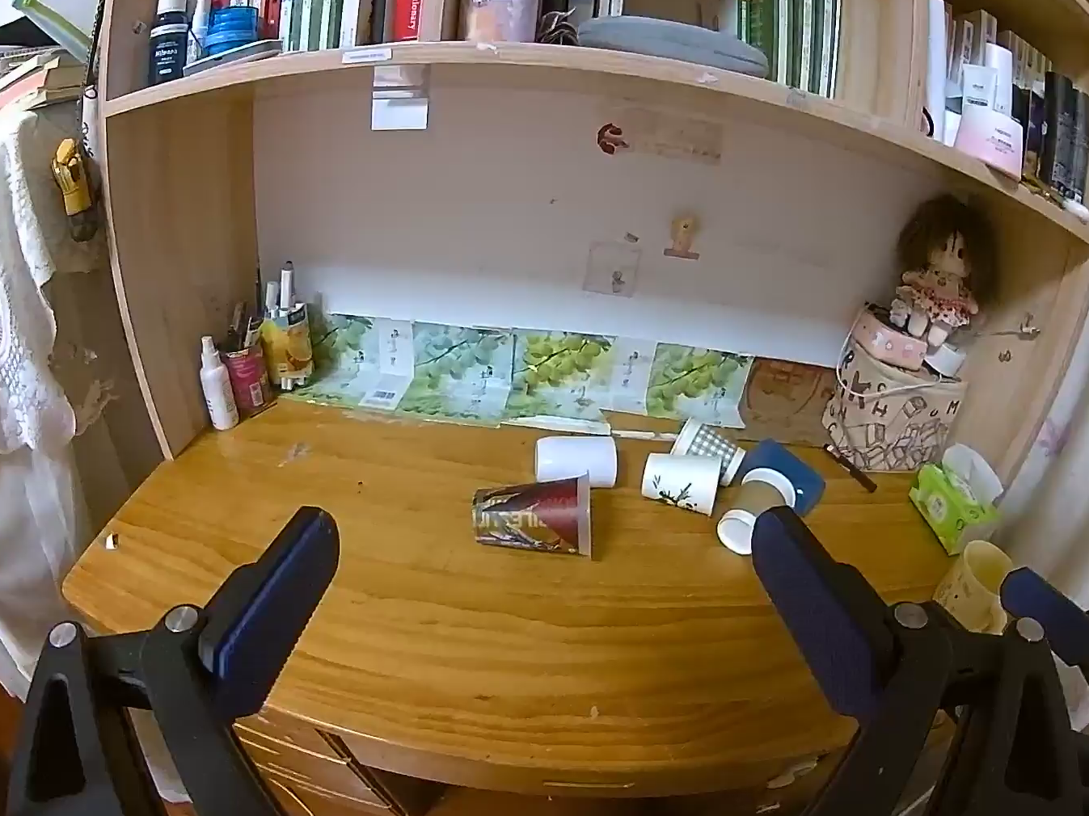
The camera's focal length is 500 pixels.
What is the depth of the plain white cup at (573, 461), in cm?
56.1
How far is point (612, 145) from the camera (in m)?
0.588
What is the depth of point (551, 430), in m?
0.671
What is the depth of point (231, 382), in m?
0.596
